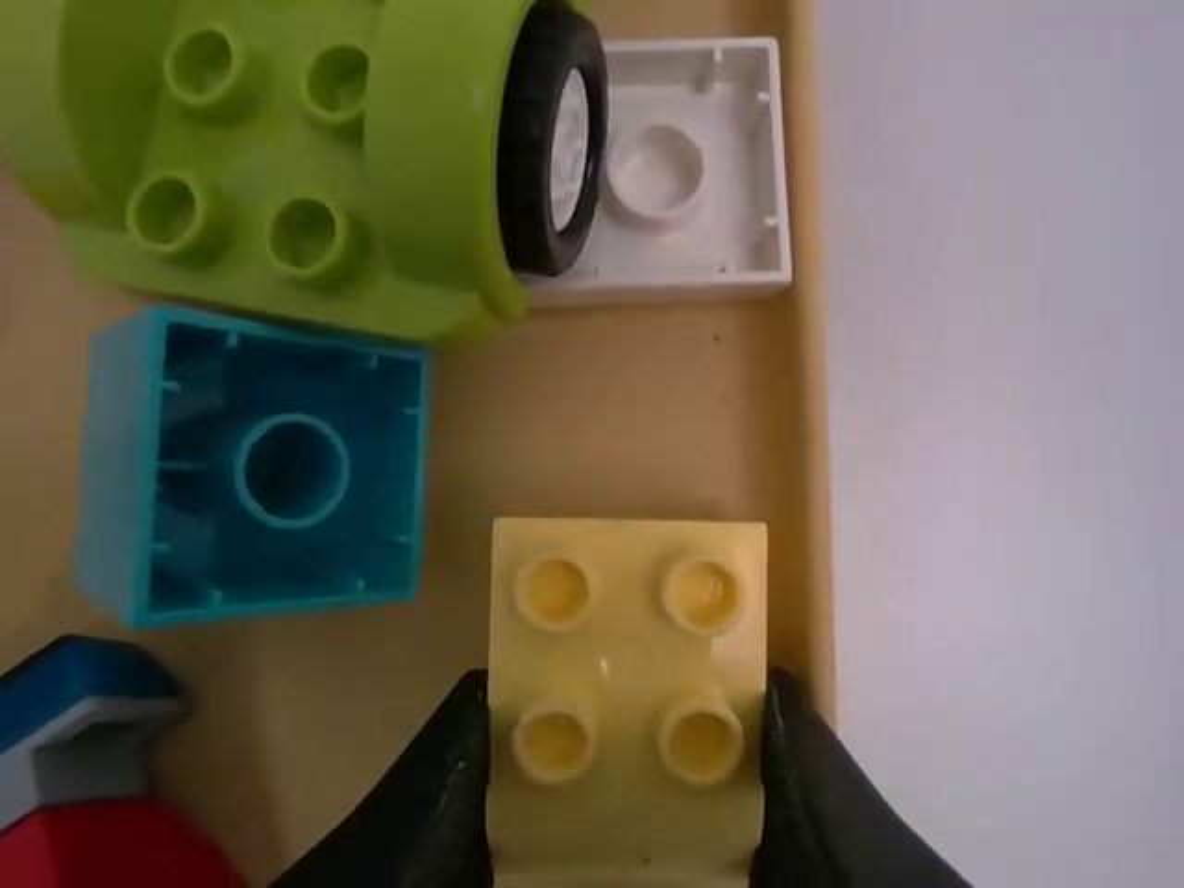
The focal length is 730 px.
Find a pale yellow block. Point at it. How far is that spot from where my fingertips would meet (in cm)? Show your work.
Where the fingertips would meet: pixel (611, 713), depth ≈ 9.5 cm
Pale yellow block: pixel (626, 624), depth ≈ 8.2 cm
Ahead = object depth - fingertip depth = 8.2 - 9.5 = -1.3 cm
Right of the fingertips ≈ 0.2 cm
Down from the fingertips ≈ -1.5 cm
Total distance = √(ahead² + right² + down²) = √((-1.3)² + 0.2² + (-1.5)²) = 2.0 cm
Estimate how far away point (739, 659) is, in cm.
8.2
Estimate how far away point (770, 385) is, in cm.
10.1
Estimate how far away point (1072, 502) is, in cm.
10.6
